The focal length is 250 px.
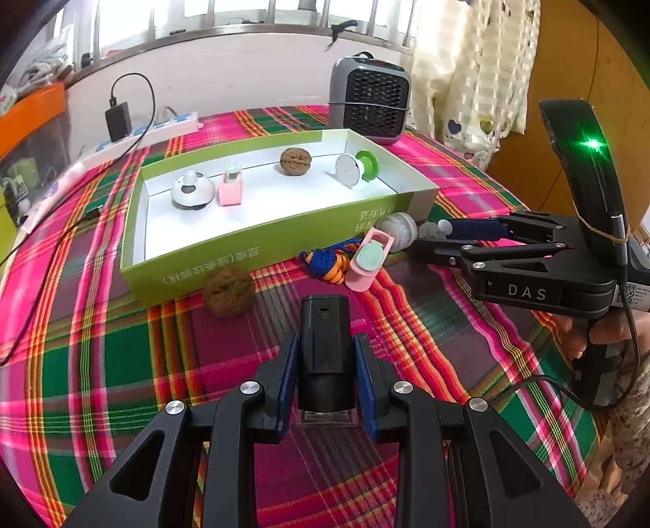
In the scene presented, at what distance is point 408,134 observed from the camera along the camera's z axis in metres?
0.42

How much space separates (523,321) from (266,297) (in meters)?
0.20

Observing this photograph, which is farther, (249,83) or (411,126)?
(411,126)

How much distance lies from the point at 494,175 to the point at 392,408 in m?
1.15

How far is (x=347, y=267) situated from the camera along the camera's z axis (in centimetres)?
15.5

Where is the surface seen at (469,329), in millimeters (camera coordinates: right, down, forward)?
(96, 36, 144)

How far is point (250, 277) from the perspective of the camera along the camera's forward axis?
5.17 inches

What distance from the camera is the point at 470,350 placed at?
134 mm

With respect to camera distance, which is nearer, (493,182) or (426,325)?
(426,325)

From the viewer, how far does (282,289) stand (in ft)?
0.49

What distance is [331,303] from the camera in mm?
124

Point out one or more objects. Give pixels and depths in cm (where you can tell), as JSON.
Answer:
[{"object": "pink clip", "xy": [368, 260], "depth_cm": 14.3}, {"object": "walnut", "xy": [228, 291], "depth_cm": 12.1}, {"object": "black block", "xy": [325, 349], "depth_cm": 10.7}, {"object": "tray", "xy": [252, 248], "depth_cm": 14.0}, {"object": "counter", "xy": [102, 366]}, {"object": "white spool", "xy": [396, 230], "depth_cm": 16.6}]

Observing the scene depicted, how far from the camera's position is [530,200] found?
2.393ft

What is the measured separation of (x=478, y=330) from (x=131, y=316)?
0.23 meters

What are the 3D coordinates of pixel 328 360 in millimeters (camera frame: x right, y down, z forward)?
(2, 37, 104)

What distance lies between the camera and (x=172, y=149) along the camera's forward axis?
28.3 centimetres

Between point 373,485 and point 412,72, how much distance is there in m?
0.83

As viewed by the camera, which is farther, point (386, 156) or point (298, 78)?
point (298, 78)
